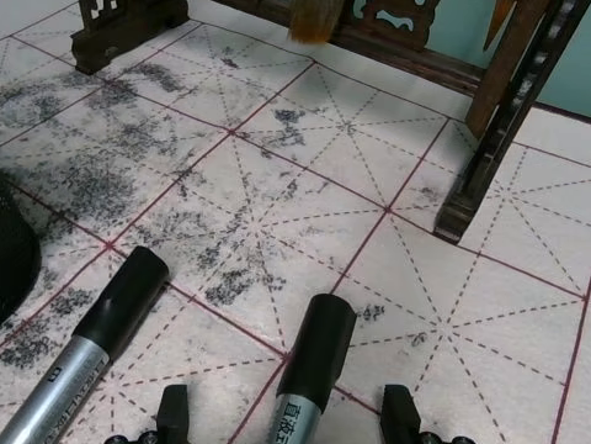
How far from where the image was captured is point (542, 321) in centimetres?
21.6

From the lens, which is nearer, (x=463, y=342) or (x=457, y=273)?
(x=463, y=342)

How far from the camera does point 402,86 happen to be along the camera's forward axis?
1.096 feet

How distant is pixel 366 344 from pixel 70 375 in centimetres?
11.6

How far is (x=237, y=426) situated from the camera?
175 mm

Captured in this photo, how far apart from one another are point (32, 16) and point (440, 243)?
1.104 ft

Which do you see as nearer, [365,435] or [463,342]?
[365,435]

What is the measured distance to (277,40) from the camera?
1.181 ft

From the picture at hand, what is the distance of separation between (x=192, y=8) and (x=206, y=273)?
0.26 m

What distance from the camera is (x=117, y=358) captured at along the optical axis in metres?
0.19

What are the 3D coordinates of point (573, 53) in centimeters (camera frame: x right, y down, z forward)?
(17.1, -10.4, 31.5)

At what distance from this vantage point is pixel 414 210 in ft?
0.84

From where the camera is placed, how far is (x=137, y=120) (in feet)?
0.94

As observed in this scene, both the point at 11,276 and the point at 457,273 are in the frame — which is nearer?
the point at 11,276

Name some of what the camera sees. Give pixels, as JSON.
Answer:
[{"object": "water-based marker", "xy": [305, 376]}]

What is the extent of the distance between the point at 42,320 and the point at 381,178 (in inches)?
7.20

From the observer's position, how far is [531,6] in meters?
0.20

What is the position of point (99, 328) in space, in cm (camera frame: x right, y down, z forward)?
(-7.5, 4.1, 17.8)
